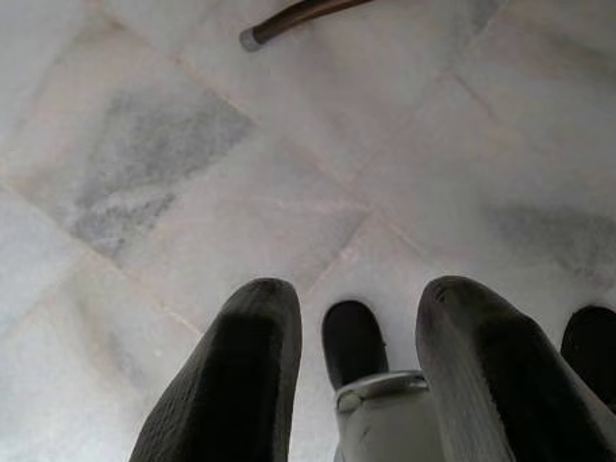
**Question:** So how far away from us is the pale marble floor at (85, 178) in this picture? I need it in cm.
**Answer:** About 70.9 centimeters.

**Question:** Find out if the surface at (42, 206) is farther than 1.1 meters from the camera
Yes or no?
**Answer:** No.

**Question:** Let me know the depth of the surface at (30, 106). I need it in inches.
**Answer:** About 28.5 inches.

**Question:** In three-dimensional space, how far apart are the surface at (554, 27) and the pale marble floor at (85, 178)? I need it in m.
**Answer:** About 0.626 meters.

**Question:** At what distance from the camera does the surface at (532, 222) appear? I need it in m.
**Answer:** About 0.671 meters.

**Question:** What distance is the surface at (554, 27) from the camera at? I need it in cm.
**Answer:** About 69.7 centimeters.

